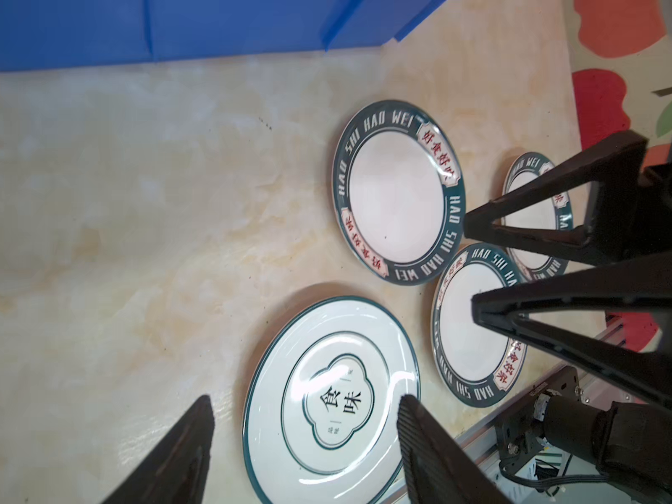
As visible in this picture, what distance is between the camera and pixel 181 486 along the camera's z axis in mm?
69

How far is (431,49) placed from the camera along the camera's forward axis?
35.9 cm

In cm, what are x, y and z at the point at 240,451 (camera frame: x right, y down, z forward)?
(-7.8, 14.9, 22.2)

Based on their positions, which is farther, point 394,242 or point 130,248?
point 394,242

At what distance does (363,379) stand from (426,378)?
9.4cm

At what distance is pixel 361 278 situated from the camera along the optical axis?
0.960 ft

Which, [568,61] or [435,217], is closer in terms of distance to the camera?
[435,217]

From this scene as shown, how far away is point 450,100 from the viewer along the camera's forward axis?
37.3 centimetres

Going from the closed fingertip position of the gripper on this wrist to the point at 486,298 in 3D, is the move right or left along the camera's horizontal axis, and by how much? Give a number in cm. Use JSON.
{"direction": "right", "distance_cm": 7.4}

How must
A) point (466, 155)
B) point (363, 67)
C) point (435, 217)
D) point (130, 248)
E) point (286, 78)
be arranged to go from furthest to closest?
1. point (466, 155)
2. point (435, 217)
3. point (363, 67)
4. point (286, 78)
5. point (130, 248)

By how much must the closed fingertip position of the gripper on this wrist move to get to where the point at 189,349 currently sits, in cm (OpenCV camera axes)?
(-10.1, 2.0, 11.0)

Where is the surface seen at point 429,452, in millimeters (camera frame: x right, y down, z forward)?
(23, 48, 76)

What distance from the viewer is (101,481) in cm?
17.4

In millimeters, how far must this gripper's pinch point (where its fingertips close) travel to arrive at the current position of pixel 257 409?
147

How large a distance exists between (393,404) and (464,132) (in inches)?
12.74

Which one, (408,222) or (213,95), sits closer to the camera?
(213,95)

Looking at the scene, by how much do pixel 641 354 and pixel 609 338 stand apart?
60.6 cm

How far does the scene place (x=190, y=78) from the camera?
0.210m

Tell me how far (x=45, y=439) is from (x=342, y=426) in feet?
0.715

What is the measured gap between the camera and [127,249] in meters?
0.185

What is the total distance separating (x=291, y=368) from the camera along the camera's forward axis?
24.1cm

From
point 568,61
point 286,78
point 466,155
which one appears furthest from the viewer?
point 568,61

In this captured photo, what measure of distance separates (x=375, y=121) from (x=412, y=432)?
0.272 metres

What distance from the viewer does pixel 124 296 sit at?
0.184 meters

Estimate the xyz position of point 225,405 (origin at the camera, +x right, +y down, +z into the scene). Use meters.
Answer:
(-0.088, 0.113, 0.217)

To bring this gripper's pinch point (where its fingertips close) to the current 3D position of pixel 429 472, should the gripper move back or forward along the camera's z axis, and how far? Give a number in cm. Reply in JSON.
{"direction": "back", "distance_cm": 1.7}

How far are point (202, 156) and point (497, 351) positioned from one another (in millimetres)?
407
